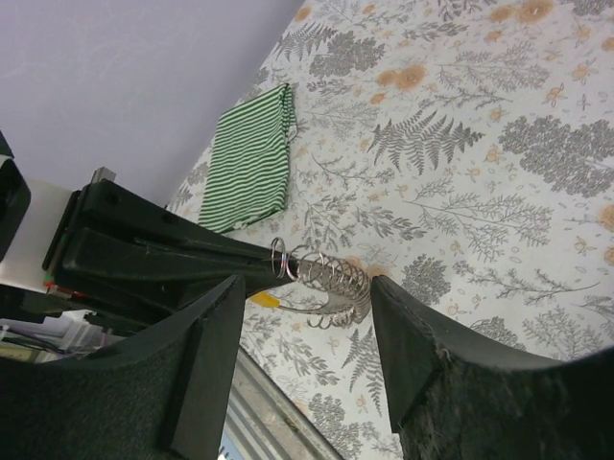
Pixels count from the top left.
Give me the difference in range between the point at (350,62) and the point at (533,28), the first being farther. [millimeters] No need to be exact. Number only.
166
Give me the difference in range between the point at (116,132) and the point at (440,302), the first being farther. [millimeters] No need to be exact. Number only.
319
Give me the difference in range between the point at (369,437) and the point at (42,205), the first being farther. [millimeters] No need to be exact. Number only.
195
How much distance separates the camera from the point at (327,375)? [millimeters] No need to be exact. Number only.
448
I want to know how far the point at (327,375) is from the point at (42,205). [millimeters] No need to be exact. Number only.
350
Please give distance of the point at (350,62) from the point at (116,132). [millimeters] No need to be exact. Number only.
467
Any idea how far the point at (369,437) is from the point at (533,28)? [millimeters] No need to be exact. Number only.
537
